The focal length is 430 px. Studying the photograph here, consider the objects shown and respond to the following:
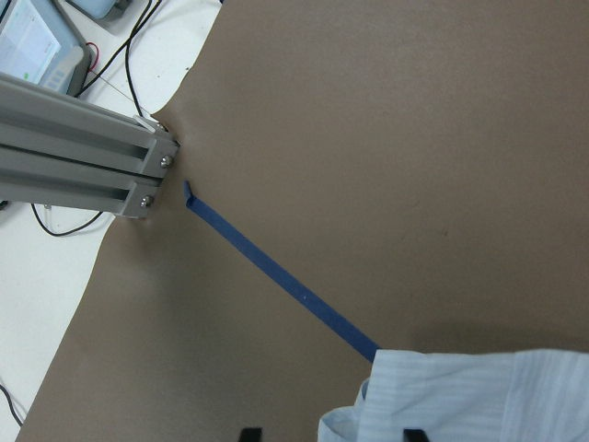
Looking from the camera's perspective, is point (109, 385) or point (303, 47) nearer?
point (303, 47)

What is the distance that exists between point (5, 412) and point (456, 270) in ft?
2.117

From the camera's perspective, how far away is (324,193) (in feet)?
0.818

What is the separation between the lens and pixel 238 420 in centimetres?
26.8

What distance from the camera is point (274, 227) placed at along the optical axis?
26.5 centimetres

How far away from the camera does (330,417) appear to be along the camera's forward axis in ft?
0.727

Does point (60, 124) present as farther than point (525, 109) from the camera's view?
Yes

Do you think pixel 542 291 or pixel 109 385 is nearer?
pixel 542 291

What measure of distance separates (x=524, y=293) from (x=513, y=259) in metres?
0.016

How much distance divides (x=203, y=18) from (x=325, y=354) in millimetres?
378

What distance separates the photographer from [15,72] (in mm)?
578

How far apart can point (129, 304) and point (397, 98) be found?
243 millimetres

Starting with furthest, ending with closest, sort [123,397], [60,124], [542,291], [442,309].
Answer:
[123,397] → [60,124] → [442,309] → [542,291]

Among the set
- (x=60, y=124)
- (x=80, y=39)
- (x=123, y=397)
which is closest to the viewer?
(x=60, y=124)

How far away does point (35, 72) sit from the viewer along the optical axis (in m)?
0.551

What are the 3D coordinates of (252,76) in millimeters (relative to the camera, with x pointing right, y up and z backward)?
(-29, 95, -283)

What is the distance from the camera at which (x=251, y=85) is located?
0.929ft

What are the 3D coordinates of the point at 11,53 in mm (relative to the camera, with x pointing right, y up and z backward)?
(-394, 230, -587)

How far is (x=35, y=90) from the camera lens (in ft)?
0.738

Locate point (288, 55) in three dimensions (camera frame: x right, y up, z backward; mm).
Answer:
(-5, 104, -270)

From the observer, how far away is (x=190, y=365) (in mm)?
290

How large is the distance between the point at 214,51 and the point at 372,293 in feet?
0.658

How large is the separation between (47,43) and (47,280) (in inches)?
12.02
